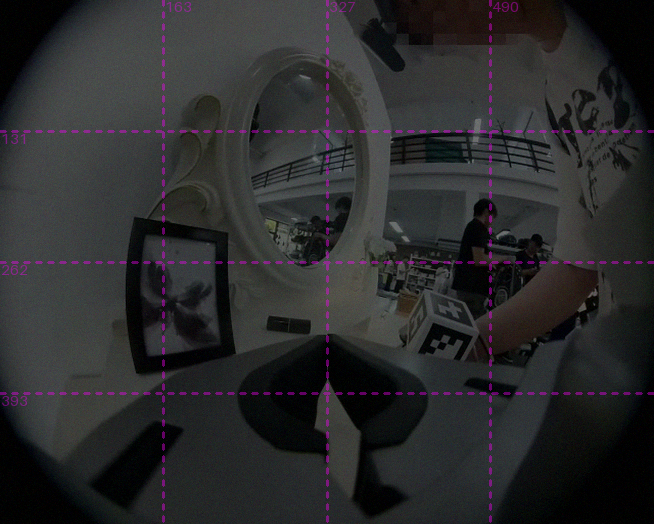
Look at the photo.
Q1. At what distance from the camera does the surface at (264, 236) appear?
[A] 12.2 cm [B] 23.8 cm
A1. [B]

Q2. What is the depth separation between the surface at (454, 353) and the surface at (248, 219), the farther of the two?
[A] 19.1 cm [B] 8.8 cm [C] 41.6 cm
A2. [B]

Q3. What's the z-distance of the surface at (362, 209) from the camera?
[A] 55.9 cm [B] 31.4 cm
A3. [A]

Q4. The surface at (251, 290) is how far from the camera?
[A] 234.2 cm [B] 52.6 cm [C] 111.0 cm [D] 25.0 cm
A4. [D]

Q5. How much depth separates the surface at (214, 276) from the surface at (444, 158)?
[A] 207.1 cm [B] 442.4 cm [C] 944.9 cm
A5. [A]

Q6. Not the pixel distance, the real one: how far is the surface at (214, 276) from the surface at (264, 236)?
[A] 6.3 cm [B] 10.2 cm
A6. [B]

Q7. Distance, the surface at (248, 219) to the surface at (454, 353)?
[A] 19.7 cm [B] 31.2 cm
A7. [B]

